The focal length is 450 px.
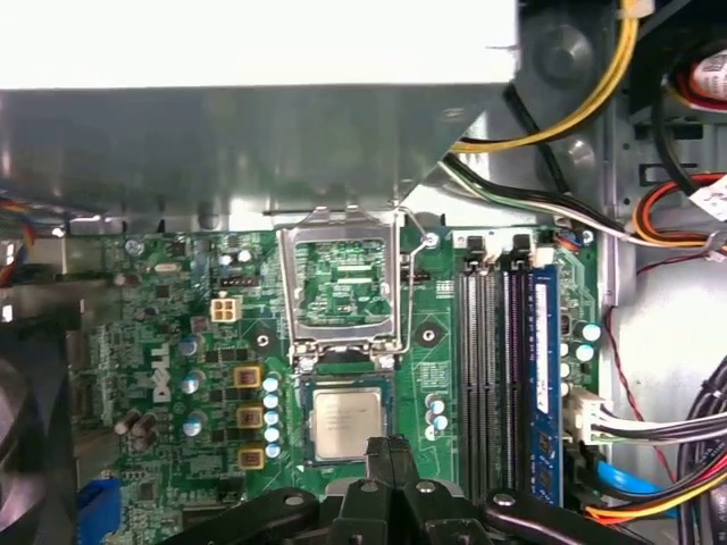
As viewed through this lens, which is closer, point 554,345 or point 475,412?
point 554,345

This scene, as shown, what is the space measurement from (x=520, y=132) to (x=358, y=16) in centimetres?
17.3

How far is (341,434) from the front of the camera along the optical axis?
199 millimetres

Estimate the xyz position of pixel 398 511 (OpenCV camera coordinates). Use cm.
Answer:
(0.8, 5.8, 11.0)

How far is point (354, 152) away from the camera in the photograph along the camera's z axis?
10.1 centimetres

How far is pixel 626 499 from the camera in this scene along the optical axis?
167mm

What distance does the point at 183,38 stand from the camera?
0.061 metres

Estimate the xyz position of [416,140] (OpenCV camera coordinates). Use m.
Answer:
(0.011, -0.028, 0.091)

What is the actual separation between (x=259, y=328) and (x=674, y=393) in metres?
0.207

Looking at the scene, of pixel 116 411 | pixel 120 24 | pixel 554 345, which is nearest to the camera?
pixel 120 24

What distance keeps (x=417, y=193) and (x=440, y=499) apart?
0.141m

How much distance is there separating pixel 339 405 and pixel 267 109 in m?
0.152

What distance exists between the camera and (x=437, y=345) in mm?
205

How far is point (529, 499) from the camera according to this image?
10.3 centimetres

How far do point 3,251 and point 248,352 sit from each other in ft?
0.325

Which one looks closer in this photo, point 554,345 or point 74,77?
point 74,77

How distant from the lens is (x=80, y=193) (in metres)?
0.143

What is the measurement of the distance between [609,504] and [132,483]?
20.6 cm

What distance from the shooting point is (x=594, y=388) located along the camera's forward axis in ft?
0.685

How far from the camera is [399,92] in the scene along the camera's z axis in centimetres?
6.6

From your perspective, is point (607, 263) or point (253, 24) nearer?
point (253, 24)

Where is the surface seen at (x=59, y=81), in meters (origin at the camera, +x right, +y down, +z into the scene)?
(-0.041, -0.027, 0.061)

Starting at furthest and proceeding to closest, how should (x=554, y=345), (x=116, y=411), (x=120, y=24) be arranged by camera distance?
(x=116, y=411)
(x=554, y=345)
(x=120, y=24)
